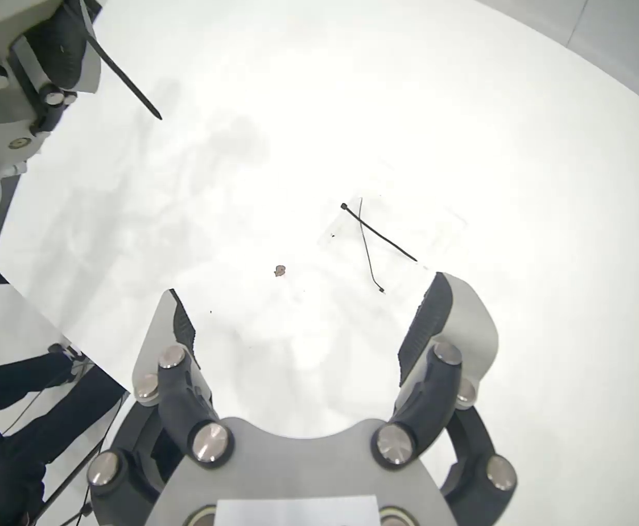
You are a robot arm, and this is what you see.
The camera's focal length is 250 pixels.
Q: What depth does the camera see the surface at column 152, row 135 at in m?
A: 0.295 m
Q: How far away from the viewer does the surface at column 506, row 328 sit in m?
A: 0.246 m
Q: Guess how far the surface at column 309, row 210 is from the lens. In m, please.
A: 0.274 m
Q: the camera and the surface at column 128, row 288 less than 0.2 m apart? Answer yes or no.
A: no
